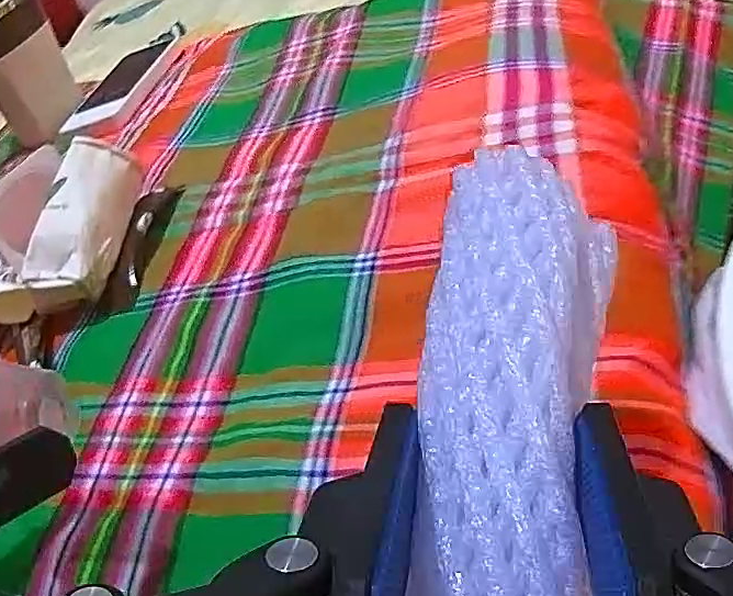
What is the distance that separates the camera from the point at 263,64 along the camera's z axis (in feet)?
1.551

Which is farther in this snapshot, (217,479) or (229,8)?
(229,8)

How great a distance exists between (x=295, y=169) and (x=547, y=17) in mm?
192

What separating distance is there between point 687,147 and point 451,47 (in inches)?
7.35

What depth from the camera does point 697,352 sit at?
0.210m

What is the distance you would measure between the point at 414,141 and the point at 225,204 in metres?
0.108

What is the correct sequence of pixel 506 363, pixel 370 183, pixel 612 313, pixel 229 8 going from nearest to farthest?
1. pixel 506 363
2. pixel 612 313
3. pixel 370 183
4. pixel 229 8

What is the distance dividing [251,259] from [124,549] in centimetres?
14.7

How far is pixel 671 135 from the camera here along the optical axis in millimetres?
438

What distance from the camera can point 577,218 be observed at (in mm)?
130

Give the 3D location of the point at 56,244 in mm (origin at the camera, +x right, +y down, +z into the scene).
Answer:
(-159, -25, 319)

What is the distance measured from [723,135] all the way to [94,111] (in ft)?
1.656

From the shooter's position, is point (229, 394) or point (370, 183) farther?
point (370, 183)

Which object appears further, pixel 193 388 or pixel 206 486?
pixel 193 388

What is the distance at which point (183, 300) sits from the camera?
0.314 m

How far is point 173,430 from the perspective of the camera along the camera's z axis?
0.838 ft

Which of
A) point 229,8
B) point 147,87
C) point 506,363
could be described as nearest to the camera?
point 506,363

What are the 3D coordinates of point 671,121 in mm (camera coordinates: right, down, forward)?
(218, -128, 443)

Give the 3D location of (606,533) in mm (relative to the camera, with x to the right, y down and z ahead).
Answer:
(31, 32, 83)

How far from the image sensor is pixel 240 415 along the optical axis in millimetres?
248

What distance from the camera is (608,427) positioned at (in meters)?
0.104

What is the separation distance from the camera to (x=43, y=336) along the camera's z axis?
1.086 ft

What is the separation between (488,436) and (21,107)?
56.9cm
